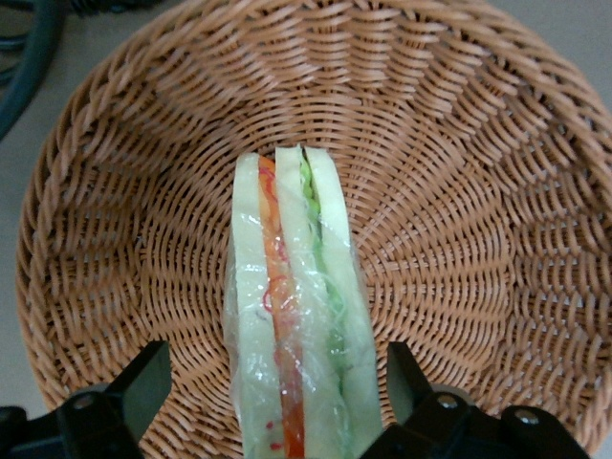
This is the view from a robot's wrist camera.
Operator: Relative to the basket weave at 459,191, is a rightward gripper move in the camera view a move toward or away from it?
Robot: toward
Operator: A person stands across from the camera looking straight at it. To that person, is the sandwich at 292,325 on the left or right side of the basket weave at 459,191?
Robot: right
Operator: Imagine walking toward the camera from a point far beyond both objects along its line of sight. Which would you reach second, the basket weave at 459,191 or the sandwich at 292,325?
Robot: the sandwich
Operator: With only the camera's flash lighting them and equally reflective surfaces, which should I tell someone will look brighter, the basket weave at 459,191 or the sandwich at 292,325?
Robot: the sandwich
